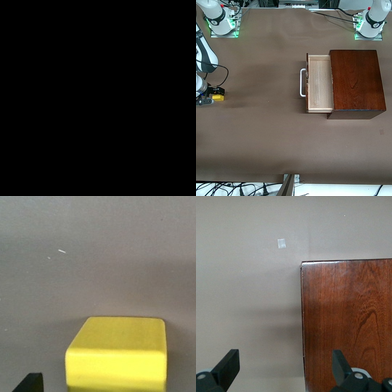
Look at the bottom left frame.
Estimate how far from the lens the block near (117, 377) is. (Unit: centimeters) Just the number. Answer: 14.1
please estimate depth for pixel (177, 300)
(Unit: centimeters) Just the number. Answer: 17.2
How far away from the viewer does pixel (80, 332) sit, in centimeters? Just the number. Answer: 16.5
